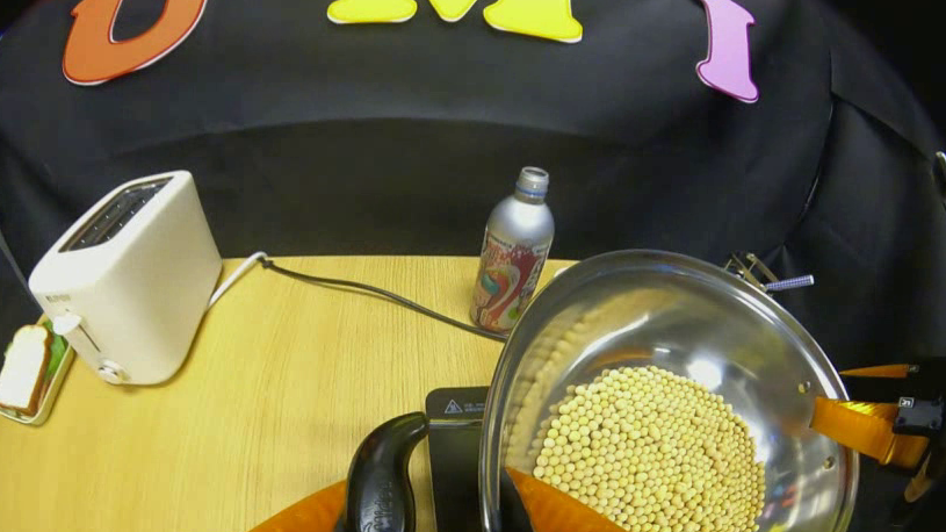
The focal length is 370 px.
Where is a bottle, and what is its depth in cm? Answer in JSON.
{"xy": [518, 231], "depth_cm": 30.2}
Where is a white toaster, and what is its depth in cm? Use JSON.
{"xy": [130, 254], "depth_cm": 21.2}
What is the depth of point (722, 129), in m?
0.440
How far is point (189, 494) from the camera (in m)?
0.228
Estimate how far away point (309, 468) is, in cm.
26.5
